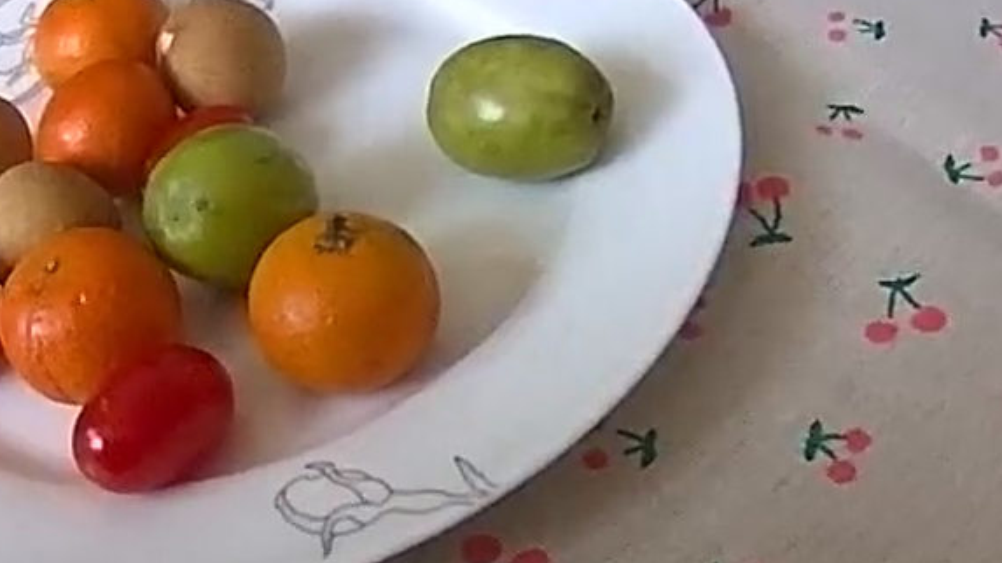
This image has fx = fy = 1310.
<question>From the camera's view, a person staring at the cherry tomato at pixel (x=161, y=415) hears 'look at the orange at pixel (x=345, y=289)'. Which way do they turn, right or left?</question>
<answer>Right</answer>
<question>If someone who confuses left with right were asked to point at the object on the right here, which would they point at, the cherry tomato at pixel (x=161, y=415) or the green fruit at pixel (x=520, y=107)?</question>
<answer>The cherry tomato</answer>
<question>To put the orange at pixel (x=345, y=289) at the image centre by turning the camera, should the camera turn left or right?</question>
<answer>Left</answer>
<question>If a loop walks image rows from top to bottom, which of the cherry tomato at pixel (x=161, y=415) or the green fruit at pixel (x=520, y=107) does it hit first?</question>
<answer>The green fruit</answer>
